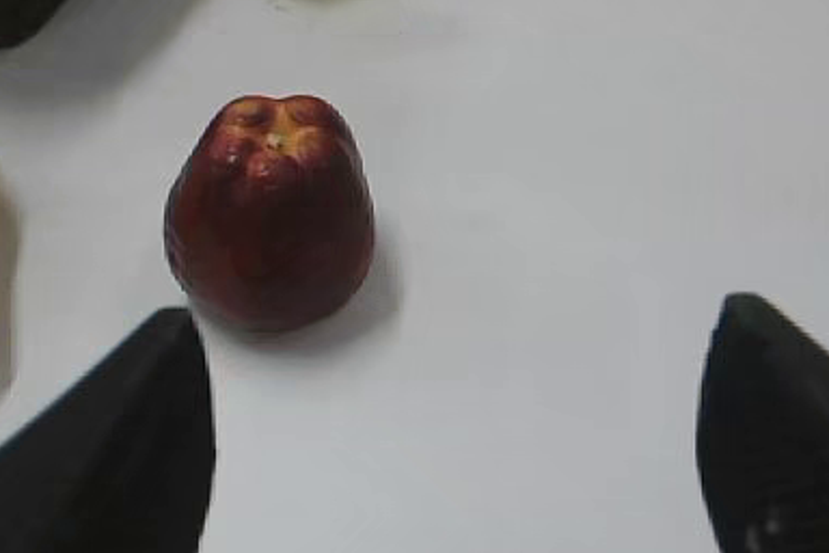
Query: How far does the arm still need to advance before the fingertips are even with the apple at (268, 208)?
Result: Around 0.197 m.
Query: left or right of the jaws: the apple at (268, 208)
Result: Left.
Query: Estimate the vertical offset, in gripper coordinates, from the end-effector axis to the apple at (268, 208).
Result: Down: 0.075 m.
